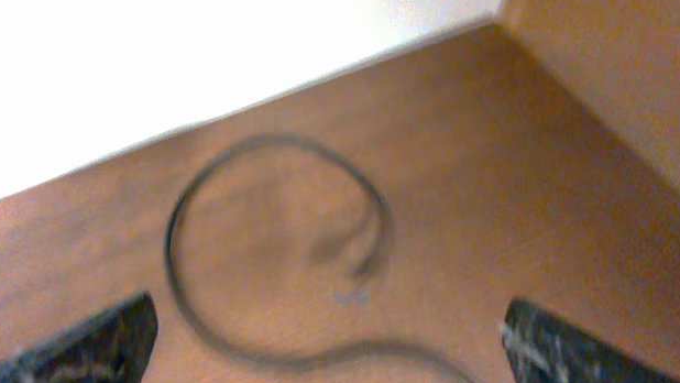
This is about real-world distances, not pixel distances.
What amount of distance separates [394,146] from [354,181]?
2.04 inches

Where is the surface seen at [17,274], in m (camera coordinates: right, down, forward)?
(-0.269, 0.069, 0.290)

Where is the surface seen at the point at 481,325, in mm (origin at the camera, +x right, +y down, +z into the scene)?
(100, 95, 254)

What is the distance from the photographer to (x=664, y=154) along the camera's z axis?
0.973ft

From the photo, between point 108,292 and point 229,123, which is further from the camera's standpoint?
point 229,123

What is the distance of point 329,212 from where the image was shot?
30.4 cm

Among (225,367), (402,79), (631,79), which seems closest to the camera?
(225,367)

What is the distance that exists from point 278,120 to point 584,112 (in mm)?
295

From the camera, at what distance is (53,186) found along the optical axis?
1.086 ft

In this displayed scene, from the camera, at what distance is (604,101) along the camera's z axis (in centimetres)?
32.7

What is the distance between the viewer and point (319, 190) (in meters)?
0.315

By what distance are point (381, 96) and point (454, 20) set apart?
0.118 meters

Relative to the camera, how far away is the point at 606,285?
0.864 ft

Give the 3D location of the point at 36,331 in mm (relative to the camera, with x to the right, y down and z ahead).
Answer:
(-232, 107, 266)

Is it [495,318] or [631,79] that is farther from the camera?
[631,79]

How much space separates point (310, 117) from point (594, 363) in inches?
12.56

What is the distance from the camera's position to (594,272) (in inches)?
10.58

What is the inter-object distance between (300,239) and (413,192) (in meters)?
0.104

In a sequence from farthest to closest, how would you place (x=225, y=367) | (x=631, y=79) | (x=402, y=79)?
(x=402, y=79) > (x=631, y=79) > (x=225, y=367)

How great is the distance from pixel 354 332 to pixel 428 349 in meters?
0.052

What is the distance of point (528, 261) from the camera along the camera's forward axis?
275 mm

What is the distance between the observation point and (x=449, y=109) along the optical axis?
353mm

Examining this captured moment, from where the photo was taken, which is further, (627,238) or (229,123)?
(229,123)
